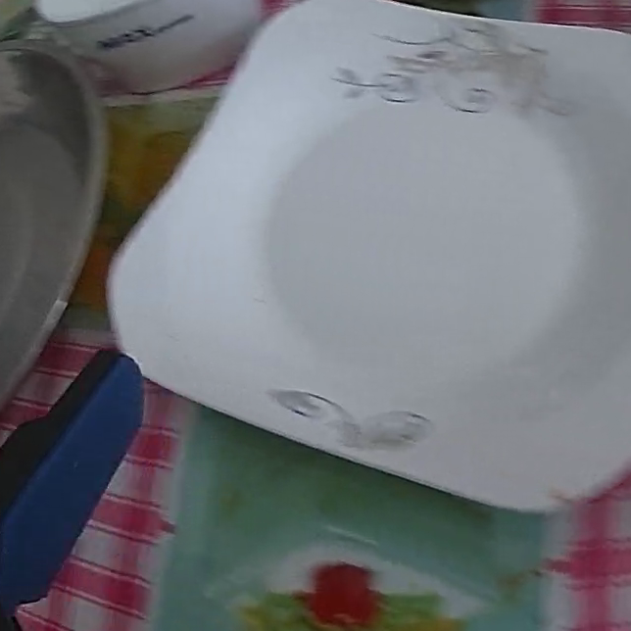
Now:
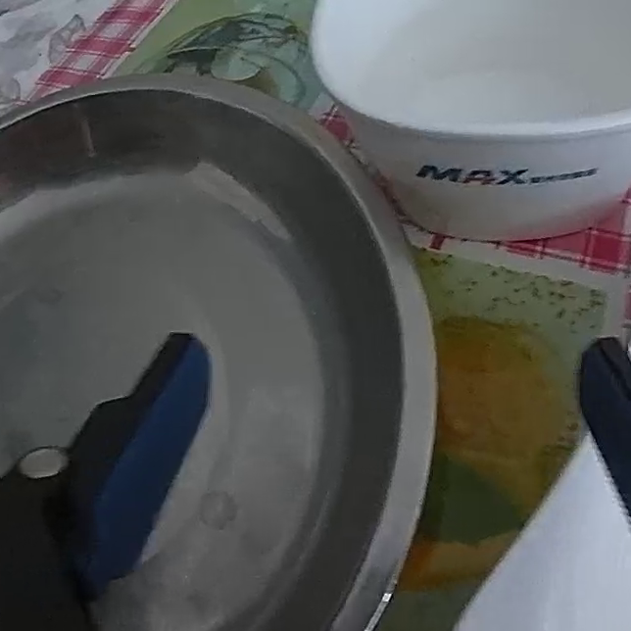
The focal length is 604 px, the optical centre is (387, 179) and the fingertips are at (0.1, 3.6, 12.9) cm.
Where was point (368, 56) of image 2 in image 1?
out of view
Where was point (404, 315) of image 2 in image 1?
[93, 124]
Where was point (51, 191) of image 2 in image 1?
out of view
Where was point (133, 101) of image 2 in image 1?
out of view
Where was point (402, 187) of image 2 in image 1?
[115, 70]
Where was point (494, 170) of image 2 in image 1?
[129, 32]
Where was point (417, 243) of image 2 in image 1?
[132, 101]
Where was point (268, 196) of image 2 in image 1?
[45, 101]
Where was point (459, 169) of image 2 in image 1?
[113, 38]
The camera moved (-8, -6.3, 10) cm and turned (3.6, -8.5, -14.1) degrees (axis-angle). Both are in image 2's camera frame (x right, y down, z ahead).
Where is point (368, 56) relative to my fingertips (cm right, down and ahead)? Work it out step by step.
Same point in image 1: out of view, so can't triangulate
Depth by eye ~ 19.0 cm
Right of the camera = (x - centre x) * depth / focal length = (368 - 387) * 19.0 / 604 = -0.6 cm
Down from the camera = (y - centre y) * depth / focal length = (56 - 179) * 19.0 / 604 = -3.9 cm
Offset = (right, down, depth) - fingertips = (-0.6, -3.9, 19.0) - (0.1, 3.6, 12.9) = (-0.7, -7.5, 6.1) cm
Would the fingertips close on that exact spot? no
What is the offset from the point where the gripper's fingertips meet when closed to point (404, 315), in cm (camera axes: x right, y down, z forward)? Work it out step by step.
Same point in image 1: (93, 124)
Lens distortion: too large to triangulate
Depth by eye ~ 13.6 cm
Right of the camera = (x - centre x) * depth / focal length = (404 - 387) * 13.6 / 604 = 0.4 cm
Down from the camera = (y - centre y) * depth / focal length = (315 - 179) * 13.6 / 604 = 3.1 cm
Offset = (right, down, depth) - fingertips = (0.4, 3.1, 13.6) - (0.1, 3.6, 12.9) = (0.3, -0.5, 0.7) cm
Would the fingertips close on that exact spot? maybe
